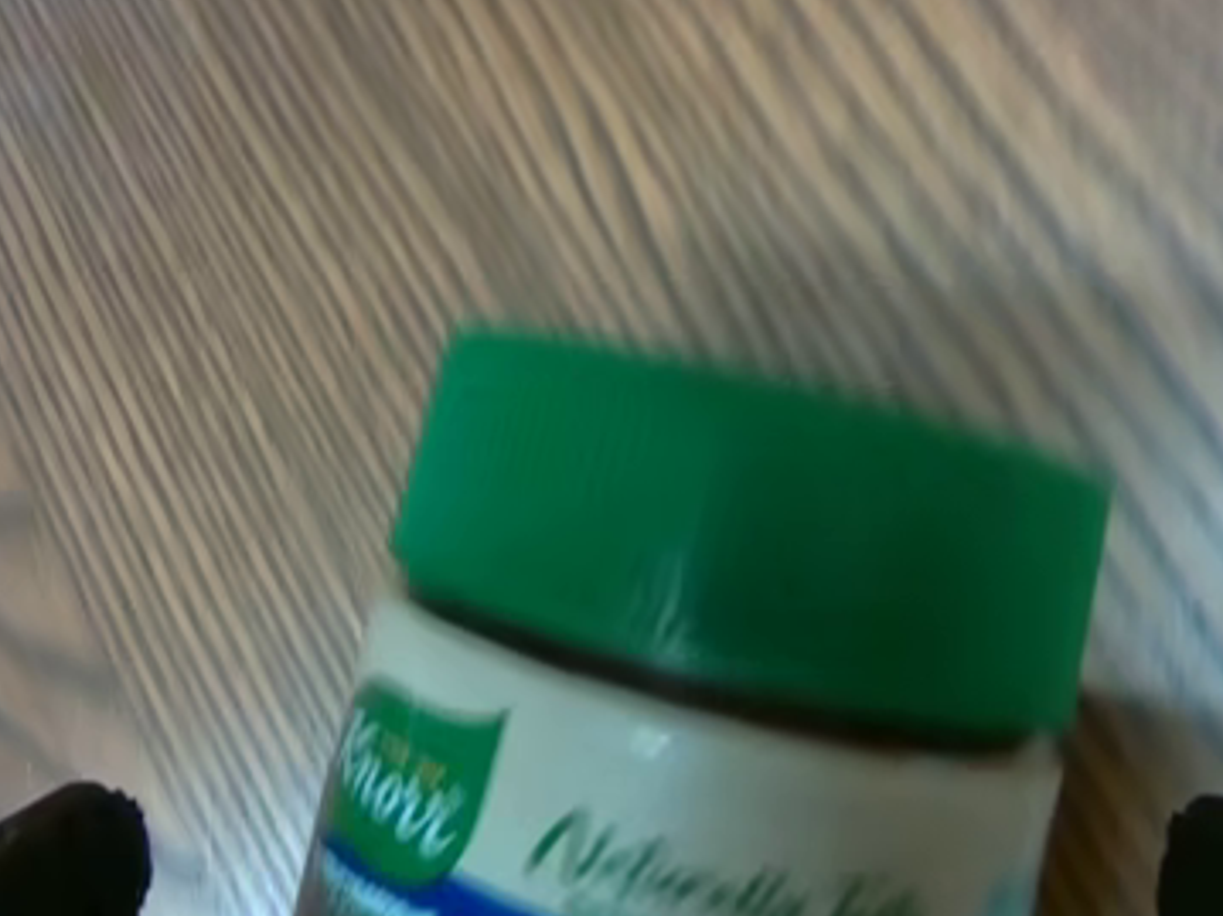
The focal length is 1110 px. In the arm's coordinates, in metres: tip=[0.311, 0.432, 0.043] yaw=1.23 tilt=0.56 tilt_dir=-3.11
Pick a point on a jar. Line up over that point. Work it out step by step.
Jar: pixel (734, 692)
Where the gripper would land: (669, 850)
Error right in the picture ≈ 0.008 m
Error up in the picture ≈ 0.014 m
Picture right, in the arm's axes = (cos(yaw), sin(yaw)) = (cos(1.23), sin(1.23)) = (0.334, 0.942)
Picture up, in the arm's axes = (-sin(yaw), cos(yaw)) = (-0.942, 0.334)
Move = error right * picture right + error up * picture up = 0.008 * (0.334, 0.942) + 0.014 * (-0.942, 0.334) = (-0.011, 0.012) m
New position = tip + move = (0.311, 0.432) + (-0.011, 0.012) = (0.300, 0.444) m
Distance to move = sqrt((-0.011)^2 + 0.012^2) = 0.016 m
Lined up before the move (within 0.02 m)? 0.016 < 0.02, so yes
